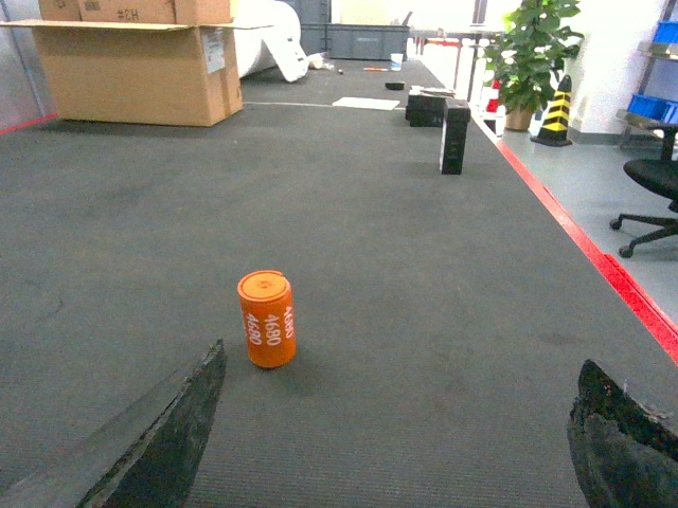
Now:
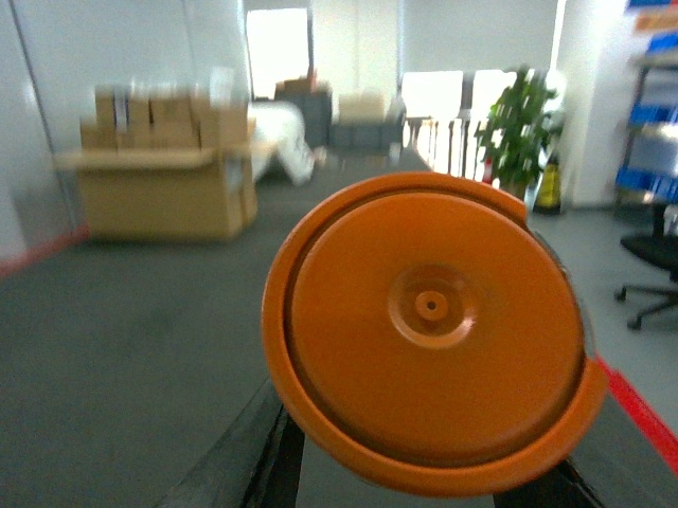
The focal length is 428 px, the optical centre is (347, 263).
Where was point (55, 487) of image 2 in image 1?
out of view
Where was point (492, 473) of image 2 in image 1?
out of view
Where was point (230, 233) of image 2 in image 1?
[211, 120]
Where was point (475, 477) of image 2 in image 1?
out of view
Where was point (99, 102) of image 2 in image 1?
out of view
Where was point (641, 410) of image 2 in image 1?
[630, 287]
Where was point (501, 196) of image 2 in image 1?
moved
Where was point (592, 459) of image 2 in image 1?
on the gripper
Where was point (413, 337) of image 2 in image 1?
out of view
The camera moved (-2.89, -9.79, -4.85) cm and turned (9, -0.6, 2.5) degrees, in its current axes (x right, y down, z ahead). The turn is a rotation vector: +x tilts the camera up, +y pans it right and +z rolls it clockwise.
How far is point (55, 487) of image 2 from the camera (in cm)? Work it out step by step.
Match in image 1: out of view, so can't triangulate
Depth by eye ≈ 46.1 cm
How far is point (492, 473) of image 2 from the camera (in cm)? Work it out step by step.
Match in image 1: out of view, so can't triangulate
Depth by eye ≈ 6.4 cm
